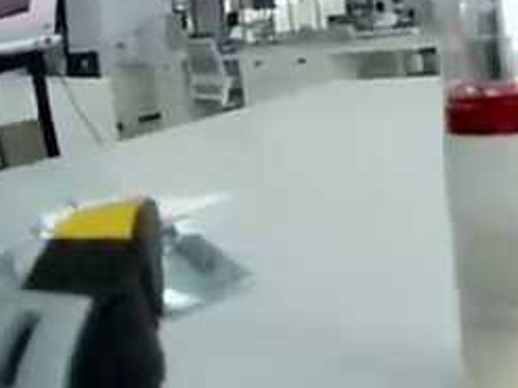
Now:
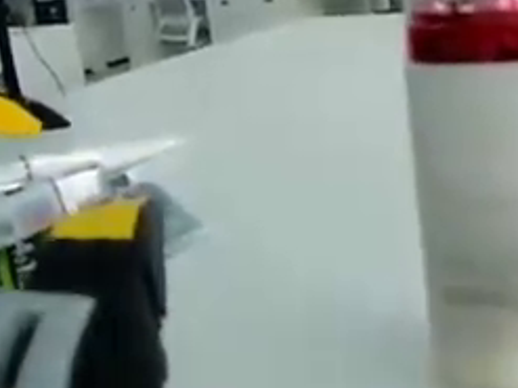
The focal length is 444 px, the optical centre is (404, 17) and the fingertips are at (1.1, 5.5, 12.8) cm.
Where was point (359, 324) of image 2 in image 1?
[392, 358]
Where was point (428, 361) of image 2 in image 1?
out of view
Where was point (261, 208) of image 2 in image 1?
[302, 259]
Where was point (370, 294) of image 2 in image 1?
[404, 333]
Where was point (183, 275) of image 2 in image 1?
[227, 317]
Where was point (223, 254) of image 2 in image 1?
[265, 299]
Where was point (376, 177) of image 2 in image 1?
[412, 231]
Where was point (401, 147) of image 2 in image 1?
[437, 204]
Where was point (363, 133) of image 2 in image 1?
[400, 190]
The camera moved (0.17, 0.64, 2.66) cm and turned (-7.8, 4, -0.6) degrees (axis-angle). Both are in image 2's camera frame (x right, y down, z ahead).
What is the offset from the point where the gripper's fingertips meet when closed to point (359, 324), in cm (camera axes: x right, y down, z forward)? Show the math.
Same point in image 1: (392, 358)
Lens distortion: too large to triangulate
Estimated depth ~ 15.8 cm
Right of the camera ~ -2.0 cm
Down from the camera ~ 13.3 cm
Offset = (right, down, depth) - fingertips = (-2.0, 13.3, 15.8) - (1.1, 5.5, 12.8) = (-3.1, 7.8, 3.0) cm
If I closed now, would that point be between the fingertips? no
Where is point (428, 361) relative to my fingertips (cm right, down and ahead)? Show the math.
Same point in image 1: out of view, so can't triangulate
Estimated depth ~ 13.4 cm
Right of the camera ~ 0.9 cm
Down from the camera ~ 13.4 cm
Offset = (right, down, depth) - fingertips = (0.9, 13.4, 13.4) - (1.1, 5.5, 12.8) = (-0.2, 7.9, 0.6) cm
If I closed now, would that point be between the fingertips? no
